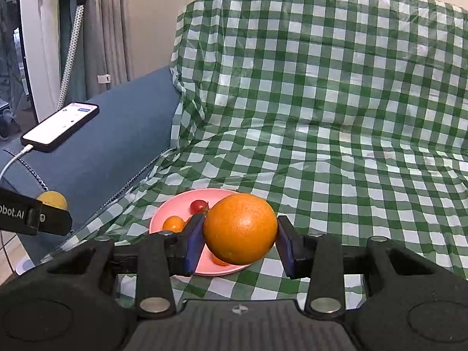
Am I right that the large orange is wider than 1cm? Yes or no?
Yes
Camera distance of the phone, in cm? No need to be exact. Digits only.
44
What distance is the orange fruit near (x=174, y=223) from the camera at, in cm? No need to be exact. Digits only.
45
